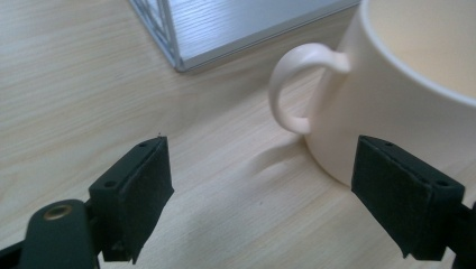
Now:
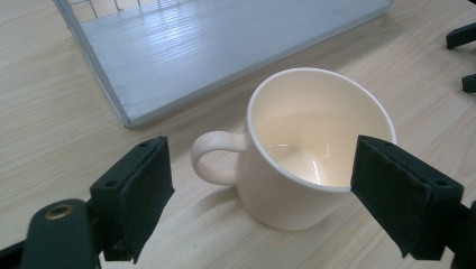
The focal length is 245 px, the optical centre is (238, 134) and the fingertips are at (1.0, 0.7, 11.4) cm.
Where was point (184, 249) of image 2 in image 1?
[249, 204]
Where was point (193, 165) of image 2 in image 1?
[271, 100]
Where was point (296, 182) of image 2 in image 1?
[441, 94]
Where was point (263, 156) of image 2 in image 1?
[391, 63]
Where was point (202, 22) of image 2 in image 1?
out of view
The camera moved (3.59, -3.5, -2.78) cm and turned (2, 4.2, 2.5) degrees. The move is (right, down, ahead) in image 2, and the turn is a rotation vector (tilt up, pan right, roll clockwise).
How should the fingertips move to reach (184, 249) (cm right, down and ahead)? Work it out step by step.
Match in image 1: (249, 204)
Lens distortion: small
Corrected for the turn = (249, 204) rotated by (-2, -4.2, -2.5) degrees = (234, 213)
Shift in x = 234 - 184 = 50 px
Pixels from centre = 234 - 238 = -4 px
Depth = (focal length * move right - pixels from centre * move ahead) / shift = (245 * 3.59 - (-4) * (-2.78)) / 50 = (879.55 - 11.12) / 50 = 868.43 / 50 = 17.4 cm
Right of the camera = (x - centre x) * depth / focal length = (184 - 238) * 17.4 / 245 = -3.8 cm
Down from the camera = (y - centre y) * depth / focal length = (249 - 134) * 17.4 / 245 = 8.2 cm
Offset = (right, down, depth) - fingertips = (-3.8, 8.2, 17.4) - (1.0, 0.7, 11.4) = (-4.8, 7.5, 6.0) cm
Is that point where the fingertips would close? no
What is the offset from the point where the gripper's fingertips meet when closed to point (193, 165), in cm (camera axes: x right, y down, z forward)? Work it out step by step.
Match in image 1: (271, 100)
Lens distortion: small
Corrected for the turn = (271, 100) rotated by (-2, -4.2, -2.5) degrees = (251, 108)
Shift in x = 251 - 193 = 58 px
Pixels from centre = 251 - 238 = 13 px
Depth = (focal length * move right - pixels from centre * move ahead) / shift = (245 * 3.59 - 13 * (-2.78)) / 58 = (879.55 - (-36.14)) / 58 = 915.69 / 58 = 15.8 cm
Right of the camera = (x - centre x) * depth / focal length = (193 - 238) * 15.8 / 245 = -2.9 cm
Down from the camera = (y - centre y) * depth / focal length = (165 - 134) * 15.8 / 245 = 2.0 cm
Offset = (right, down, depth) - fingertips = (-2.9, 2.0, 15.8) - (1.0, 0.7, 11.4) = (-3.9, 1.3, 4.4) cm
Is that point where the fingertips would close? no
